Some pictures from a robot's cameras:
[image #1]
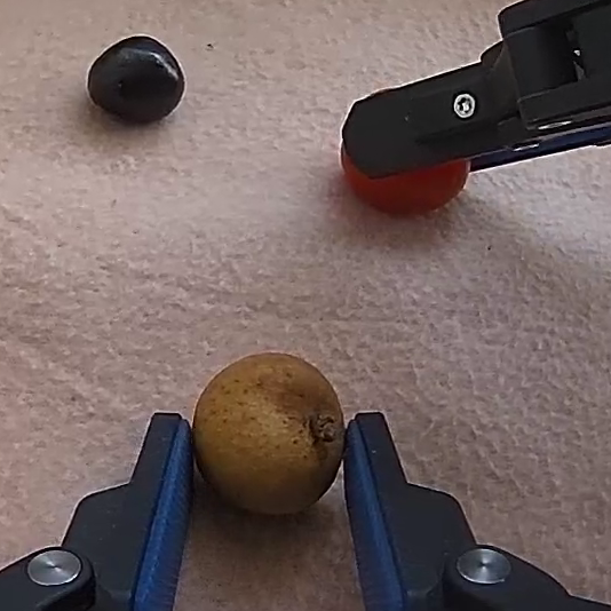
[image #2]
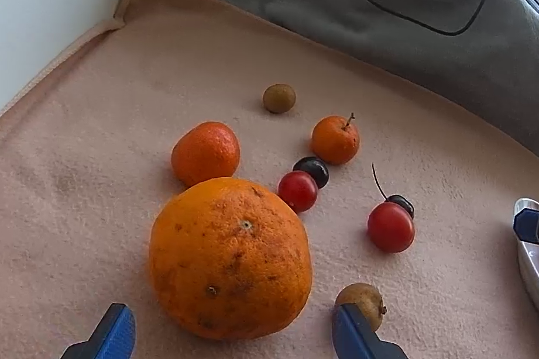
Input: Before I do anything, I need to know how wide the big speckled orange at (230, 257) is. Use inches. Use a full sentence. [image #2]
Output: The big speckled orange at (230, 257) has a width of 2.7 inches.
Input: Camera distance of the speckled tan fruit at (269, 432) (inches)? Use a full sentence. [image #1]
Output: The speckled tan fruit at (269, 432) sits 4.3 inches from the camera.
